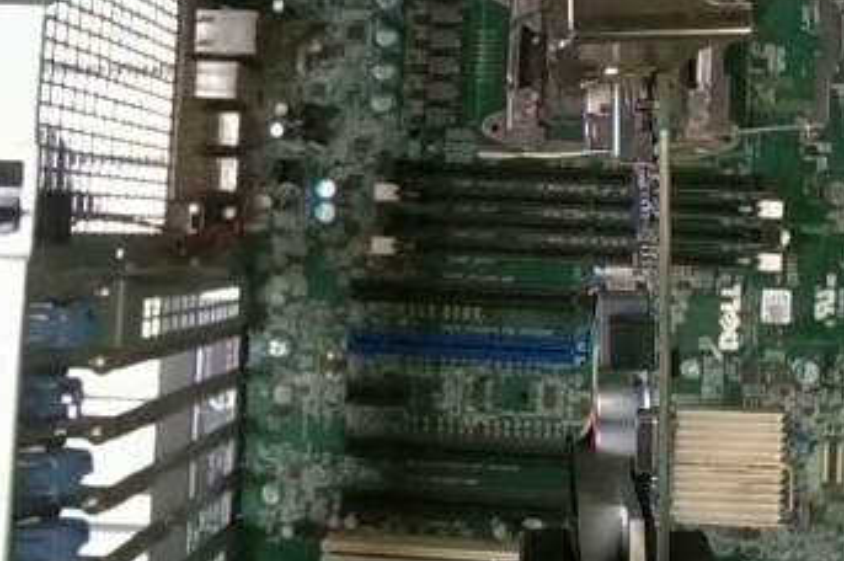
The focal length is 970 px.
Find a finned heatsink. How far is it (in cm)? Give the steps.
Position in the image: (719, 471)
Opposite edges: (733, 409), (733, 527)
Apparent size = 527 - 409 = 118 px
Physical size ≈ 4.5 cm
Distance from the camera = focal length · physical size / apparent size = 970 · 4.5 / 118 = 37.0 cm
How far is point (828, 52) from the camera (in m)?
0.389
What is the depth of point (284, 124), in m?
0.392
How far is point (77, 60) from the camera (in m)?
0.271
